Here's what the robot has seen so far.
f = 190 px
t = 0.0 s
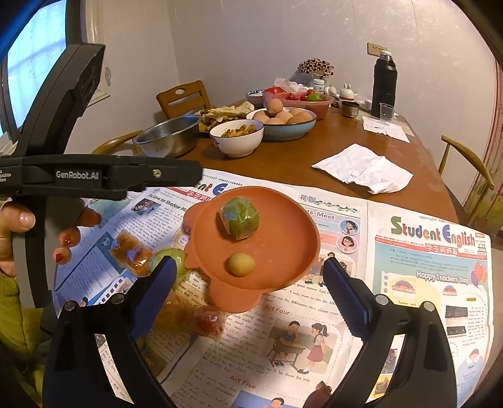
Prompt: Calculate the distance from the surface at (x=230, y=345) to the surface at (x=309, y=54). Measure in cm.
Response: 123.6 cm.

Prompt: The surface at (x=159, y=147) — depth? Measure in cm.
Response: 38.9 cm.

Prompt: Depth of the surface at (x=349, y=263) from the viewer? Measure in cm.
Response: 18.9 cm.

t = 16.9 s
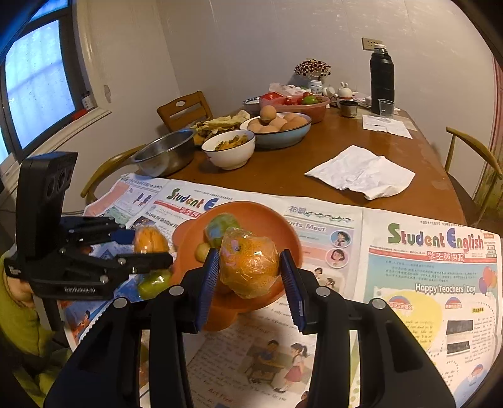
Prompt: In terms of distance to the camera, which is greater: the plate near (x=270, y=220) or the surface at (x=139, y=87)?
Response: The surface at (x=139, y=87).

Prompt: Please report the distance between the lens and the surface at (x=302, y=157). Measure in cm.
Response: 38.9 cm.

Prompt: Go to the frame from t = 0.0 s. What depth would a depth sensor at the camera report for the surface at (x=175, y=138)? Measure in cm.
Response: 38.7 cm.

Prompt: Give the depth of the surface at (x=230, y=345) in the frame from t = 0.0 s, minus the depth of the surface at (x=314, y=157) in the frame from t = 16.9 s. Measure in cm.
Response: -24.0 cm.

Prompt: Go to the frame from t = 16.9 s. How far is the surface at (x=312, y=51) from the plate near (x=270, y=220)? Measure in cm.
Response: 106.5 cm.

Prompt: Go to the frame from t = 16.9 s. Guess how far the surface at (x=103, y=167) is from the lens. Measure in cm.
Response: 84.9 cm.

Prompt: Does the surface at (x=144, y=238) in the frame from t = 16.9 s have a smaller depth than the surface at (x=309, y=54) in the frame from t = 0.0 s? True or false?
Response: True.

